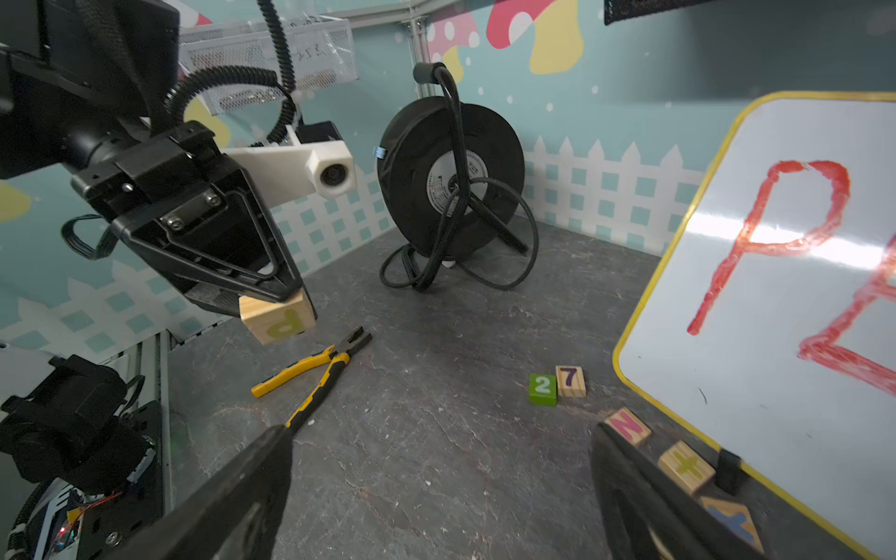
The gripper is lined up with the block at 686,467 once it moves 21.4 cm to the right and 17.8 cm down.
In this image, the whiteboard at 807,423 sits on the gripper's right.
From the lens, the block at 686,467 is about 27.4 cm away.
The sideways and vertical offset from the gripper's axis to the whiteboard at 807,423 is 27.5 cm to the right and 11.3 cm down.
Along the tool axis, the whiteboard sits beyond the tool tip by 10.3 cm.
